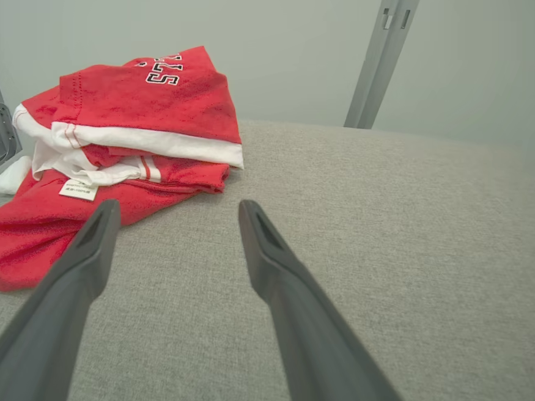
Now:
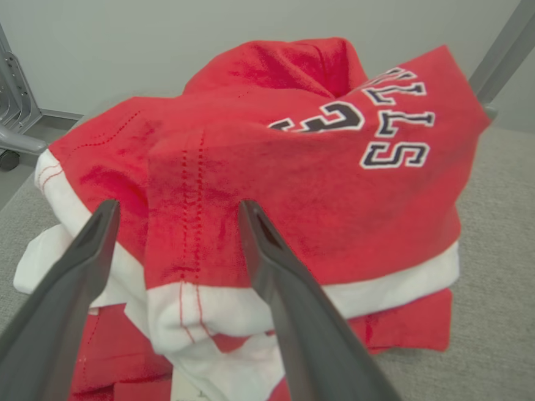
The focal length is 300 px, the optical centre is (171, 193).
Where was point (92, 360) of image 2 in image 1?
[32, 188]
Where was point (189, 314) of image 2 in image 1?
[69, 131]
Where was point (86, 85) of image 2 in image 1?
hidden
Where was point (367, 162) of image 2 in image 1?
[148, 80]
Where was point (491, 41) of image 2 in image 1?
[353, 82]
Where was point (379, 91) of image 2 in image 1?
[160, 59]
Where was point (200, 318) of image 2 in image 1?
[74, 134]
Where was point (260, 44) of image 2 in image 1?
[136, 58]
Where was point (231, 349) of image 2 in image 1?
[95, 164]
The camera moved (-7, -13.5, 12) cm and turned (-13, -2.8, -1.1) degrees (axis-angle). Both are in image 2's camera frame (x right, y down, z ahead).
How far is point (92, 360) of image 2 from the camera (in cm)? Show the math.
In image 1: (32, 188)
Lens distortion: small
Corrected for the turn = (32, 188) rotated by (13, 2.8, 1.1) degrees = (46, 117)
Disparity in y = 117 - 360 = -243 px
Pixels from centre = 117 - 193 = -76 px
Depth = (focal length * move down - pixels from centre * move ahead) / disparity = (300 * (-13.5) - (-76) * 12) / (-243) = (-4050 - (-912)) / (-243) = -3138 / (-243) = 12.9 cm
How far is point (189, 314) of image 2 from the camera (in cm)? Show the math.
In image 1: (69, 131)
Lens distortion: small
Corrected for the turn = (69, 131) rotated by (13, 2.8, 1.1) degrees = (80, 55)
Disparity in y = 55 - 314 = -259 px
Pixels from centre = 55 - 193 = -138 px
Depth = (focal length * move down - pixels from centre * move ahead) / disparity = (300 * (-13.5) - (-138) * 12) / (-259) = (-4050 - (-1656)) / (-259) = -2394 / (-259) = 9.2 cm
